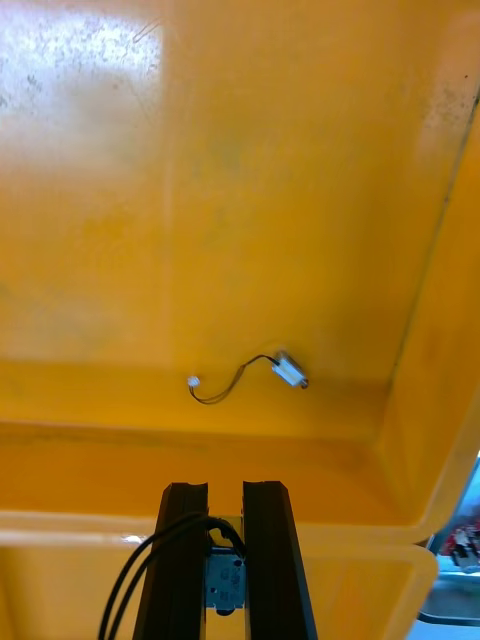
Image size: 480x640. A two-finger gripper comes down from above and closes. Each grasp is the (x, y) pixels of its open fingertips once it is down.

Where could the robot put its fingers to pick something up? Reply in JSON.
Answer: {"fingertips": [[271, 384], [309, 352]]}

